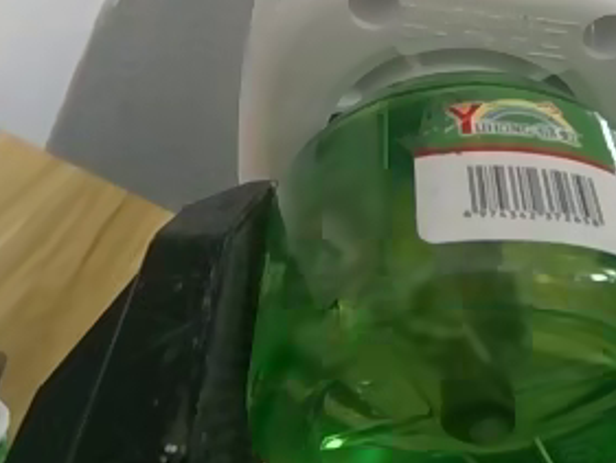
Give me the depth of the green liquid bottle near 485,334. (in centimeters)
~6.9 centimetres

How far does pixel 419,380 lie from the point of view of this shot (centimeters)?
~7.3 centimetres

i need the depth for pixel 198,218
(in centimeters)
~8.5 centimetres

What's the camera-distance offset of pixel 336,108 beyond pixel 599,319 (centimeters)?
~2.8 centimetres

